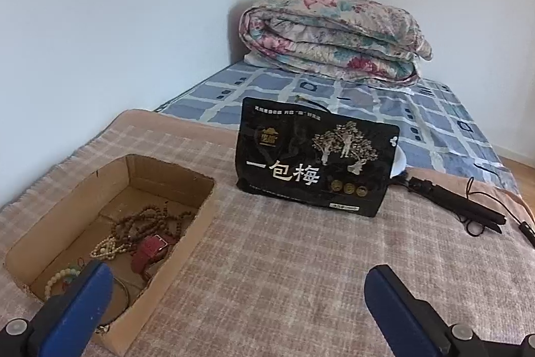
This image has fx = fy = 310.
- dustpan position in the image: no dustpan in this image
